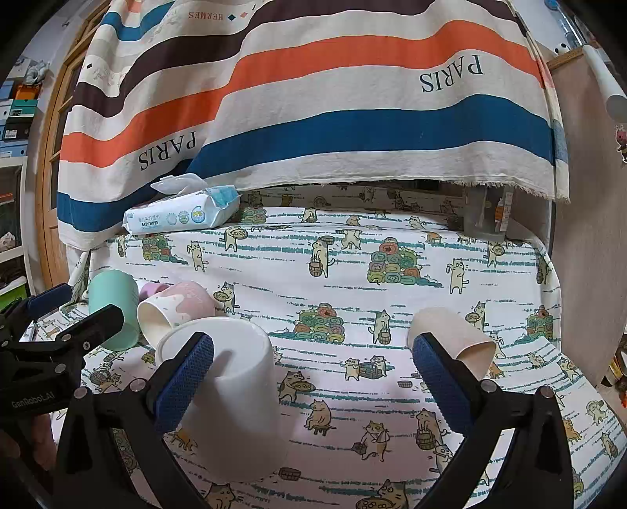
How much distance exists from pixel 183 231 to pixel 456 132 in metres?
0.44

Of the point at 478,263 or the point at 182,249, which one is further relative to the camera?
the point at 182,249

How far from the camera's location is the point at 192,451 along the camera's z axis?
0.460 feet

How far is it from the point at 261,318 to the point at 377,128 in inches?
13.32

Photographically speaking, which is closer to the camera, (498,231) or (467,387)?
(467,387)

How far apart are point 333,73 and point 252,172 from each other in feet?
0.74

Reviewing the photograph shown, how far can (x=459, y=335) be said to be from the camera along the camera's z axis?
0.22 m

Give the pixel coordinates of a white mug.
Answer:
[227,395]

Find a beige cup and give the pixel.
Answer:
[455,336]

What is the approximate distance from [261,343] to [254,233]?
227 millimetres

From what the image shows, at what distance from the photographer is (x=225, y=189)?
1.287 feet

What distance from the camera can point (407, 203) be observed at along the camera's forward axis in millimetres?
447

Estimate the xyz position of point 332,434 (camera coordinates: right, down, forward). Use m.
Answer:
(0.018, 0.153, 0.177)

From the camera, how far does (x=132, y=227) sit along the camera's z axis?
0.35m

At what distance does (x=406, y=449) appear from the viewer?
15.1cm

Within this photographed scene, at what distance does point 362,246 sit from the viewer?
318 mm

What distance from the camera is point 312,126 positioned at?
0.33 m

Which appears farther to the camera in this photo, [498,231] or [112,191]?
[112,191]

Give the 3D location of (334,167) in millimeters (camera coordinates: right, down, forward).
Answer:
(31, -146, 341)
